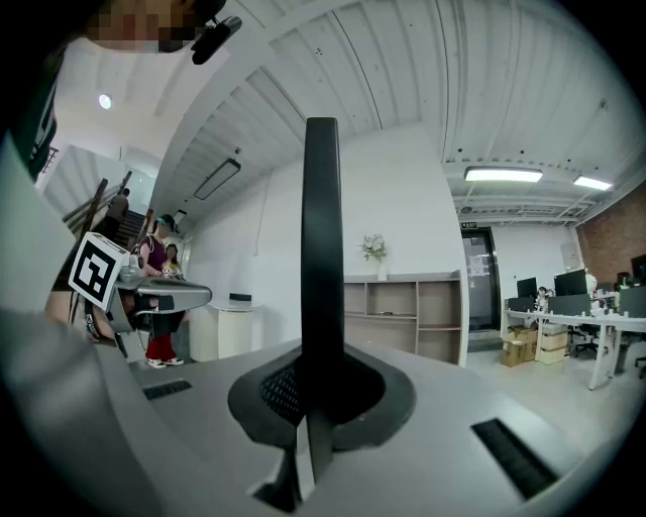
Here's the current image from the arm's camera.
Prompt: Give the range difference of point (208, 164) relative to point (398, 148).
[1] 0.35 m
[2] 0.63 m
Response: 2

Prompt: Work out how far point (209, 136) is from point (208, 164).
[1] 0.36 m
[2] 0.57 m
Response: 2

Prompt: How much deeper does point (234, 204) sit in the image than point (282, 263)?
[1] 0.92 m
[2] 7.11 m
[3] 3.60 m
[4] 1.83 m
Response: 1

